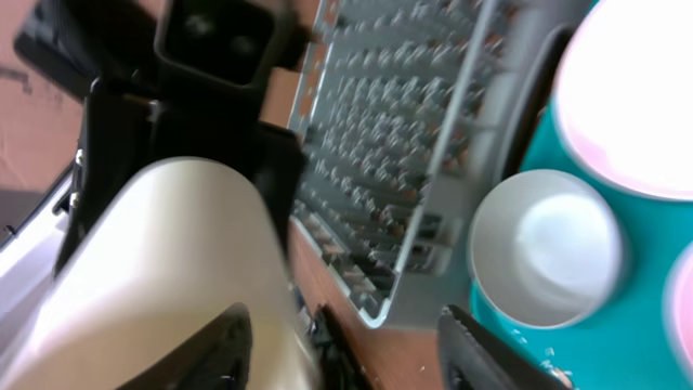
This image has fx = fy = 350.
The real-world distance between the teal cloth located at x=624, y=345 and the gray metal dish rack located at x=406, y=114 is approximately 35 cm.
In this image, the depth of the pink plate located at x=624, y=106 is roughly 26 cm.
